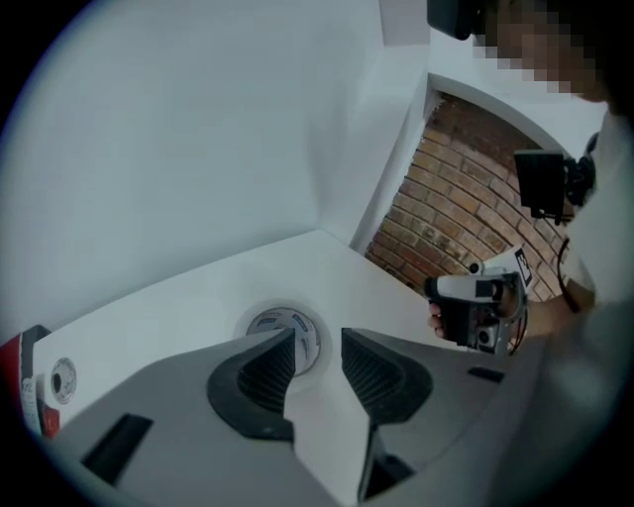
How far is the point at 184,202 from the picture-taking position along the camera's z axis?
19.5 cm

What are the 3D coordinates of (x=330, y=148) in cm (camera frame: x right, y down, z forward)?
(3.5, -30.7, 37.2)

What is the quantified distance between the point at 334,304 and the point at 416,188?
0.535 meters

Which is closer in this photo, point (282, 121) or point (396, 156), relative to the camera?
point (282, 121)

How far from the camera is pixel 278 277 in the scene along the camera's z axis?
32.1cm

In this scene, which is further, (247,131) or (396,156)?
(396,156)

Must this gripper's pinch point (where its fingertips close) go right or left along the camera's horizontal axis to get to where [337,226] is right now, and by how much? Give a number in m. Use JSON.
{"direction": "right", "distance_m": 0.060}

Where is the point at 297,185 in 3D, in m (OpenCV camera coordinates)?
(-0.055, -0.188, 0.379)

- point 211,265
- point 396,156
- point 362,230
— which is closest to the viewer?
point 211,265

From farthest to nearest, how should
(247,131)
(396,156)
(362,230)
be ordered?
(362,230)
(396,156)
(247,131)

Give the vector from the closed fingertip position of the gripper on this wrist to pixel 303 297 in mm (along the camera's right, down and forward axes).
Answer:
(-38, 34, 190)

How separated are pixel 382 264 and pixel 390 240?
123mm

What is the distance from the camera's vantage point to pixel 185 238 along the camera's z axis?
227 millimetres

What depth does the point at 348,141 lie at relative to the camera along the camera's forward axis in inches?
15.48

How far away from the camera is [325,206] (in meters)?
0.517

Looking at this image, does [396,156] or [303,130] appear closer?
[303,130]

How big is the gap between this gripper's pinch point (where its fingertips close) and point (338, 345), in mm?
168

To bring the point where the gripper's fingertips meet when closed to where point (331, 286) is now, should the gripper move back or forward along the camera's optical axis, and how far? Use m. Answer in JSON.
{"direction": "forward", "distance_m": 0.236}

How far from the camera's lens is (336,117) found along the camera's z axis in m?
0.313

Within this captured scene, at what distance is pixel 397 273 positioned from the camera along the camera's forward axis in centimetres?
63.1

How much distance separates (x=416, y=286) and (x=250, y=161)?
74.6cm

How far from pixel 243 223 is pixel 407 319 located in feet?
1.522

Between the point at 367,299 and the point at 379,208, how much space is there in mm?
379

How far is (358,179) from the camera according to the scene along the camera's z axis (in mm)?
421

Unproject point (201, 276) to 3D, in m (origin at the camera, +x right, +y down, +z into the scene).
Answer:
(-0.231, 0.043, 0.251)

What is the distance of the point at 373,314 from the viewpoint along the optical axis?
12.34 inches

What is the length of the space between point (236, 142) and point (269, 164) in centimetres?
8.9
